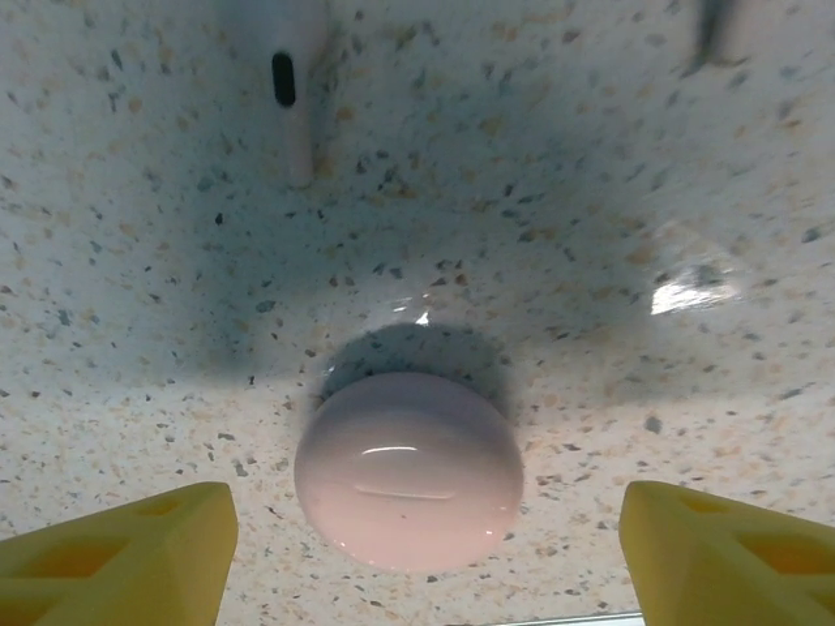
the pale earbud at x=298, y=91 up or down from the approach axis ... Up.
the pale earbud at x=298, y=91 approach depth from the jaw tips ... 18 mm.
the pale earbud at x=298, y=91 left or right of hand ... Left.
